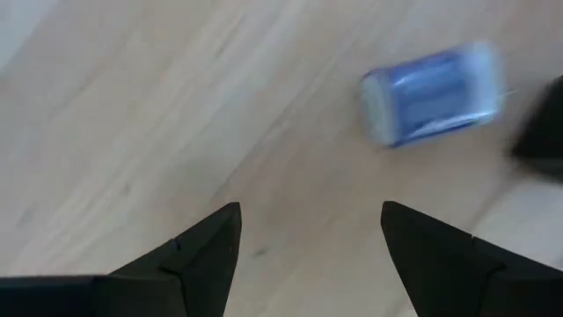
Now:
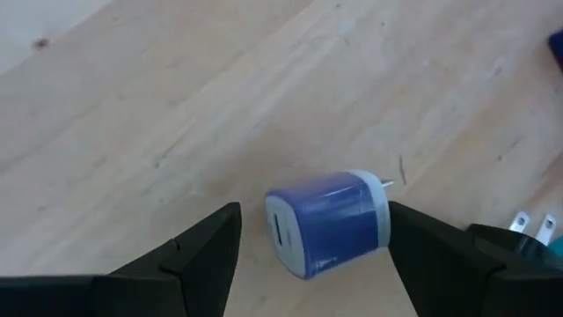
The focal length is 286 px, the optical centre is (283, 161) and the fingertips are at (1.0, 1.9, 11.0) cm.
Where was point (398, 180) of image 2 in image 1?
[476, 41]
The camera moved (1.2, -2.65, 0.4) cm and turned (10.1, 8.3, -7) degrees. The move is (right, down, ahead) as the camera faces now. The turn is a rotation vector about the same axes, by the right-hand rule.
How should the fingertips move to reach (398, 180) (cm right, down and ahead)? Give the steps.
Same point in image 1: (476, 41)
Lens distortion: small
With the camera's turn undone = (476, 41) rotated by (-10.1, -8.3, 7) degrees = (422, 122)
Parallax in y = 122 - 180 = -58 px
Pixels from centre = 122 - 161 = -39 px
Depth = (focal length · move down - pixels from centre · move ahead) / parallax = (286 · (-2.65) - (-39) · 0.4) / (-58) = (-757.9 - (-15.6)) / (-58) = -742.3 / (-58) = 12.8 cm
Right of the camera = (x - centre x) · depth / focal length = (398 - 283) · 12.8 / 286 = 5.1 cm
Down from the camera = (y - centre y) · depth / focal length = (180 - 161) · 12.8 / 286 = 0.9 cm
From the fingertips = (right, down, depth) - fingertips = (5.1, 0.9, 12.8) - (1.0, 1.9, 11.0) = (4.1, -1.0, 1.8) cm
Would the fingertips close on that exact spot? no
